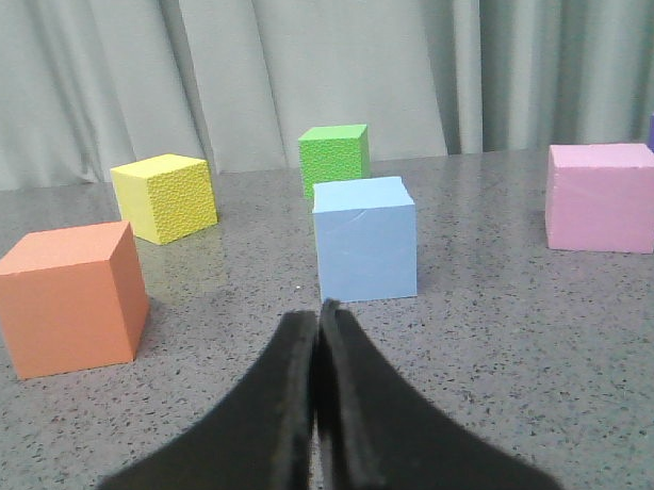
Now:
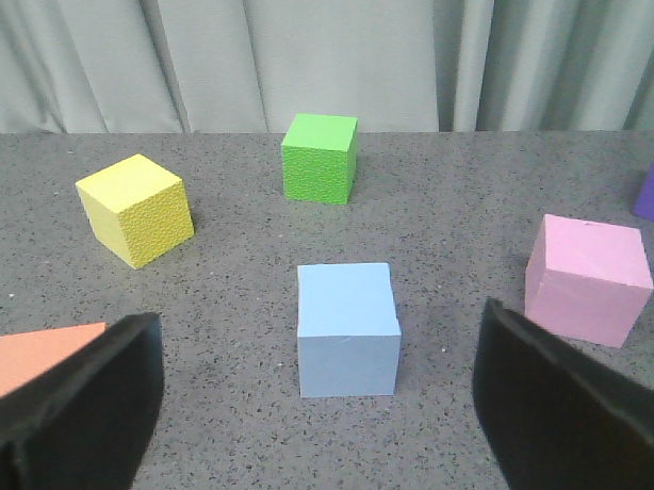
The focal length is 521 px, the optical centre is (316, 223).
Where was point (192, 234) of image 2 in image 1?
[215, 222]
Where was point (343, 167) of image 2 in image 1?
[356, 155]
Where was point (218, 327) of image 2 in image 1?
[239, 270]
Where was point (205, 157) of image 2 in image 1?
[229, 183]
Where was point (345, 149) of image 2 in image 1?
[357, 137]
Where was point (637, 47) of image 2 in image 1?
[618, 60]
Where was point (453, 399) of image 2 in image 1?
[480, 295]
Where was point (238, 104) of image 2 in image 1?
[259, 142]
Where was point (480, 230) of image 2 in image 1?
[496, 200]
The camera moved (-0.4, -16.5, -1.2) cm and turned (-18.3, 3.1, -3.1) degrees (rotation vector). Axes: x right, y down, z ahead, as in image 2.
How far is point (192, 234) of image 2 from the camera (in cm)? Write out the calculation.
In image 1: (215, 222)
Lens distortion: small
Without the rotation = (215, 222) rotated by (18.3, -3.1, 3.1) degrees = (184, 42)
Shift in y = 42 - 234 = -192 px
Pixels from centre = 42 - 223 = -181 px
Depth = (focal length * move down - pixels from centre * move ahead) / shift = (521 * (-16.5) - (-181) * (-1.2)) / (-192) = (-8596.5 - 217.2) / (-192) = -8813.7 / (-192) = 45.9 cm
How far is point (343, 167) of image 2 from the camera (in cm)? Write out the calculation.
In image 1: (356, 155)
Lens distortion: small
Without the rotation = (356, 155) rotated by (18.3, -3.1, 3.1) degrees = (339, -26)
Shift in y = -26 - 167 = -193 px
Pixels from centre = -26 - 223 = -249 px
Depth = (focal length * move down - pixels from centre * move ahead) / shift = (521 * (-16.5) - (-249) * (-1.2)) / (-193) = (-8596.5 - 298.8) / (-193) = -8895.3 / (-193) = 46.1 cm
